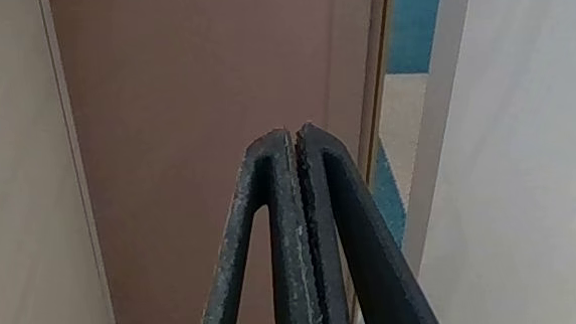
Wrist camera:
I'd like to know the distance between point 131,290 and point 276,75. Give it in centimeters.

About 35.7 centimeters apart.

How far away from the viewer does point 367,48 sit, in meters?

Somewhere near 0.670 meters.

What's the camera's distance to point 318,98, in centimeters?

Approximately 71.8 centimeters.

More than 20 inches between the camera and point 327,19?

Yes.

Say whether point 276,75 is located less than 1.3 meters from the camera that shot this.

Yes.

